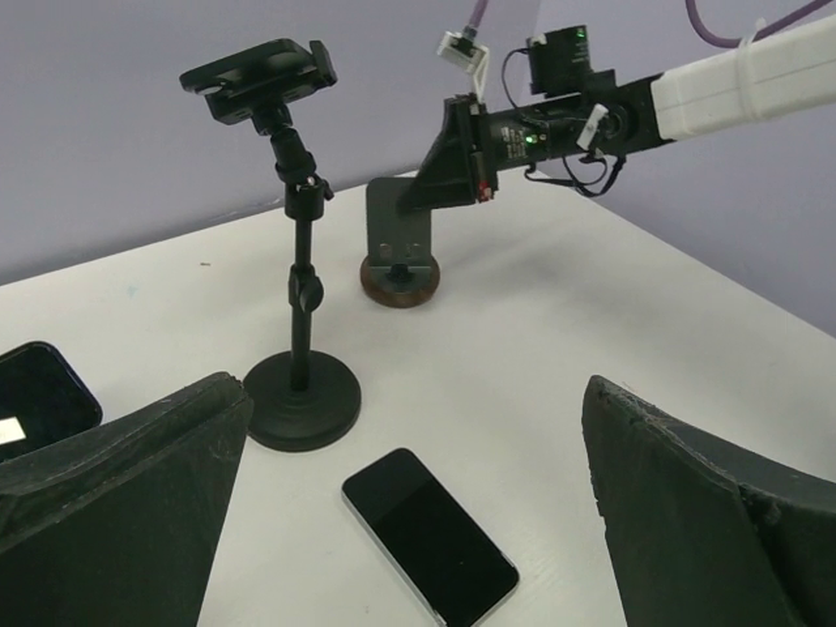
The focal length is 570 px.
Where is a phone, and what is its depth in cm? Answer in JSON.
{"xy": [451, 562], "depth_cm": 42.0}
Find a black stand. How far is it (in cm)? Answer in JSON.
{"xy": [301, 384], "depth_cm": 50.7}
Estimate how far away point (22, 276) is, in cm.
62.6
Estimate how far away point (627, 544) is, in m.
0.112
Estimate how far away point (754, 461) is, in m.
0.088
